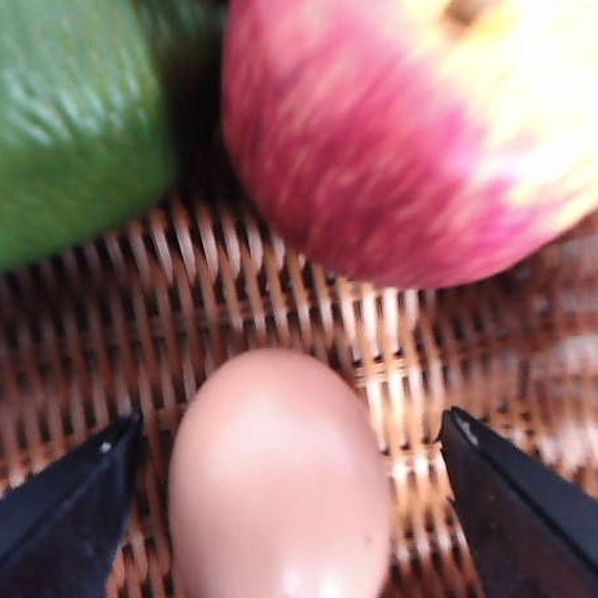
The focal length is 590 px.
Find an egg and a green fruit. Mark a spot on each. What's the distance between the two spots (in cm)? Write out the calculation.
Egg: pixel (280, 500), depth ≈ 10.2 cm
Green fruit: pixel (36, 100), depth ≈ 8.7 cm
Difference in the image plane ≈ 7.3 cm
Depth difference = 10.2 − 8.7 = 1.5 cm
Distance = √(difference in the image plane² + depth difference²) = √(7.3² + 1.5²) = 7.5 cm
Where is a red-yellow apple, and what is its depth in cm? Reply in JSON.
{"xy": [425, 126], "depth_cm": 7.2}
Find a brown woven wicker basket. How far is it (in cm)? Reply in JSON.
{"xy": [571, 348], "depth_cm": 13.4}
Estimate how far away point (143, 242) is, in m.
0.137
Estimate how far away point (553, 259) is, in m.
0.134
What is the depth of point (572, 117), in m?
0.075
